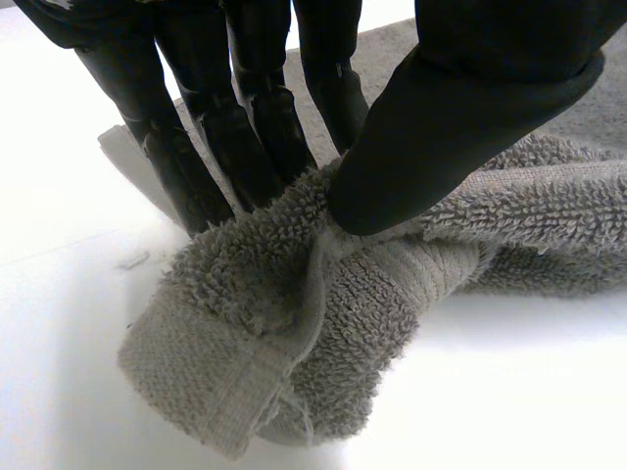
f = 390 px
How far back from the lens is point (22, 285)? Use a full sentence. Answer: The estimated depth of point (22, 285) from the camera is 0.203 metres.
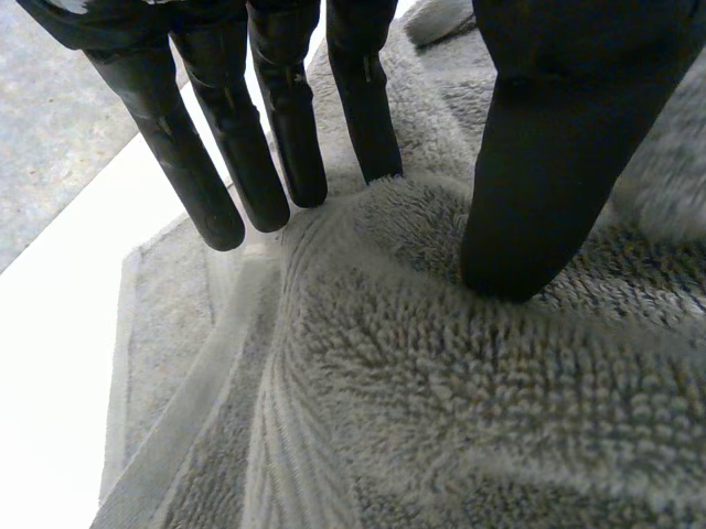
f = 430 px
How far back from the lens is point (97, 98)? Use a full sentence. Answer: The estimated depth of point (97, 98) from the camera is 0.521 metres.
